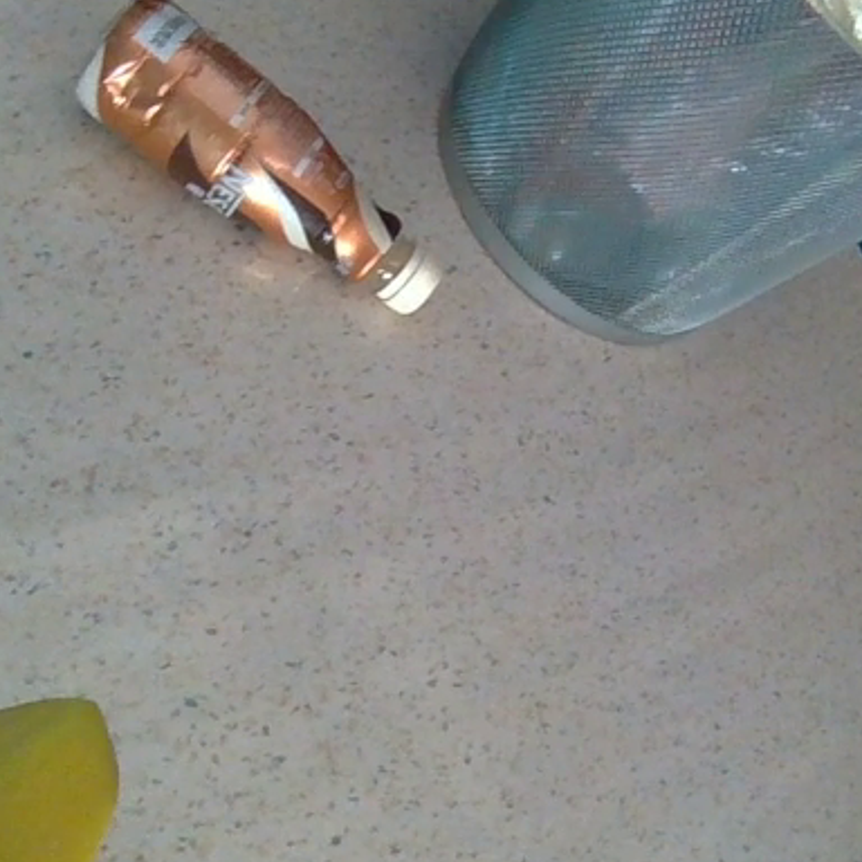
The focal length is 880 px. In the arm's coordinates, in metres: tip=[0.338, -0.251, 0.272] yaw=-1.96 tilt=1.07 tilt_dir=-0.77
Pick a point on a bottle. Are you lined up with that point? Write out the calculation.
Bottle: pixel (162, 84)
Where the gripper would land if lowered straight down: (100, 833)
Gap right in the picture ~ -0.046 m (as if seen from straight overhead; perspective puts the point's pixel right of the landing spot)
Gap up in the picture ~ 0.261 m
Picture right, in the arm's axes = (cos(yaw), sin(yaw)) = (cos(-1.96), sin(-1.96)) = (-0.379, -0.925)
Picture up, in the arm's axes = (-sin(yaw), cos(yaw)) = (0.925, -0.379)
Move = gap right * picture right + gap up * picture up = -0.046 * (-0.379, -0.925) + 0.261 * (0.925, -0.379) = (0.259, -0.056) m
Goal = tip + move = (0.338, -0.251) + (0.259, -0.056) = (0.597, -0.307) m
Distance to move = sqrt(0.259**2 + (-0.056)**2) = 0.265 m
Lined up (within 0.02 m)? 0.265 >= 0.02, so no
